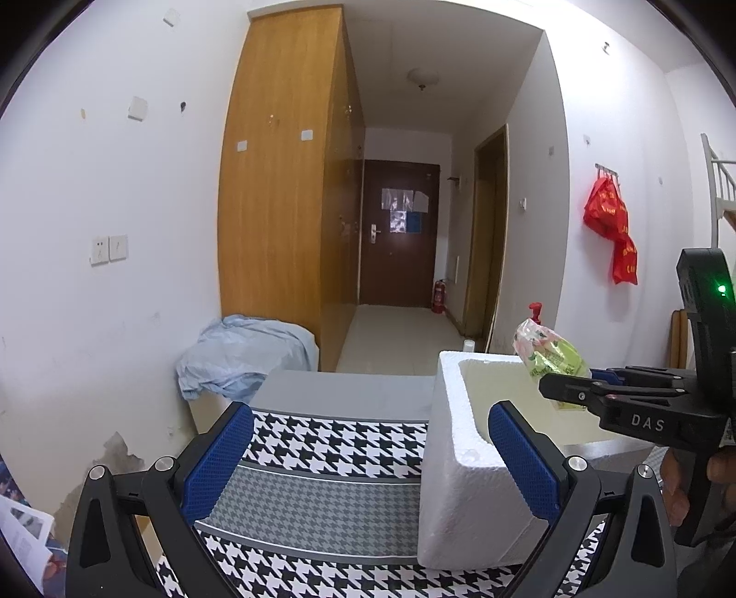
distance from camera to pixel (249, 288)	1.42 metres.
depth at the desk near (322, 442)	0.38 metres.
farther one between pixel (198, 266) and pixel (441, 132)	Pixel (441, 132).
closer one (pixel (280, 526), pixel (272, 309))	Pixel (280, 526).
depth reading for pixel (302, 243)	1.34 metres.
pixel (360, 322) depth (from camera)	3.30 metres.
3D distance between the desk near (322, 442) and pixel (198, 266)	1.21 metres.
